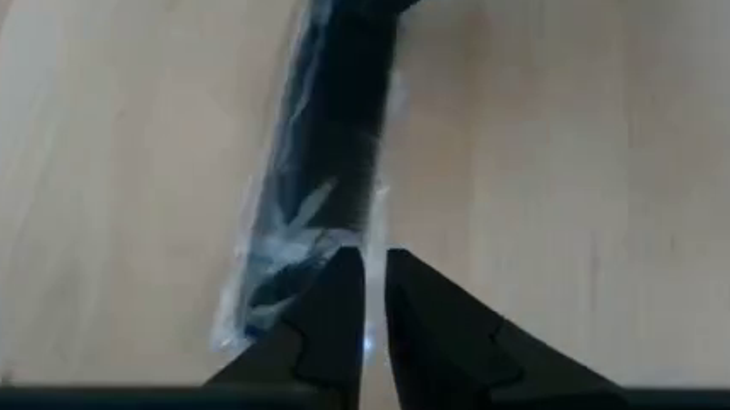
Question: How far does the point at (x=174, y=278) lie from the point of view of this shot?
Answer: Somewhere near 14 cm.

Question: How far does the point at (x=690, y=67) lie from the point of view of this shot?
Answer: Somewhere near 18 cm.

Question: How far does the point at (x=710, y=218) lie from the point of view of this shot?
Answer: Somewhere near 17 cm.

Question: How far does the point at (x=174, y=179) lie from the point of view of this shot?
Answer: Somewhere near 15 cm.

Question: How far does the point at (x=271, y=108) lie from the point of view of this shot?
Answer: Somewhere near 15 cm.

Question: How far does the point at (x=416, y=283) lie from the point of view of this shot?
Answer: Somewhere near 9 cm.

